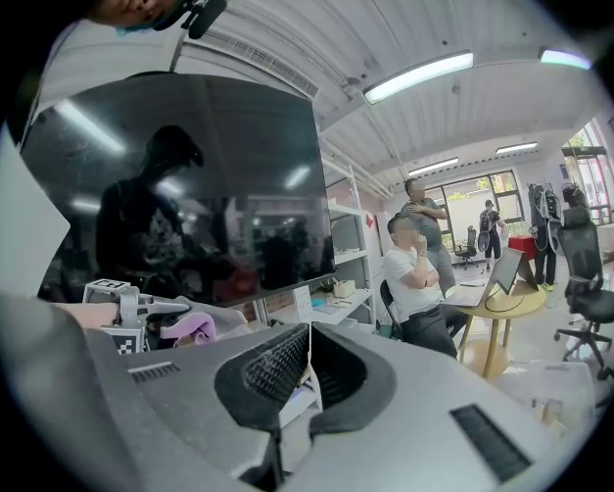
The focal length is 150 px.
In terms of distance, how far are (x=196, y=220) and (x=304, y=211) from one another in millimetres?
286

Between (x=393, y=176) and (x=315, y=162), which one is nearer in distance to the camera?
(x=315, y=162)

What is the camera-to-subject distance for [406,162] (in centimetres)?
286.1

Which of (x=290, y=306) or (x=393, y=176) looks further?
(x=393, y=176)

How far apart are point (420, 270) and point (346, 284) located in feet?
2.505

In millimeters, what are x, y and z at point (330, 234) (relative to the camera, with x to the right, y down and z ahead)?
(80, -38, 500)

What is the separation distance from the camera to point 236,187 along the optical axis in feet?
1.103

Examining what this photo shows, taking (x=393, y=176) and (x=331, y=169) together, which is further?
(x=393, y=176)

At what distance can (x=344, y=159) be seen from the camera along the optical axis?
242.9 cm

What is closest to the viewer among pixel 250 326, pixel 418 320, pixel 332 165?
pixel 418 320

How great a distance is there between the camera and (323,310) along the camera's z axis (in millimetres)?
1203

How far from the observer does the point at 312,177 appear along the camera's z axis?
1.543 ft

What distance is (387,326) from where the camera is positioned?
1345 mm

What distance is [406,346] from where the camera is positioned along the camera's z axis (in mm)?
59

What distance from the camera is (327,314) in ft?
3.676

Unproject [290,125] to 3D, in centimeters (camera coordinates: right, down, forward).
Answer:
(-5.9, -41.0, 43.3)

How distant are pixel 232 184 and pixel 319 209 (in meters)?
0.269

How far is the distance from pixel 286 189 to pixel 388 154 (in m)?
3.723

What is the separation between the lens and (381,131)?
2.166 metres

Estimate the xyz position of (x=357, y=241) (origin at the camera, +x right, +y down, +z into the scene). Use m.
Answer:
(0.615, -0.056, 1.741)

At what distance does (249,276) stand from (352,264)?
64.02 inches

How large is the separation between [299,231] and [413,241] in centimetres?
90.6

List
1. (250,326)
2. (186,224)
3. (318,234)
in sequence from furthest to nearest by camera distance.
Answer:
(250,326), (318,234), (186,224)
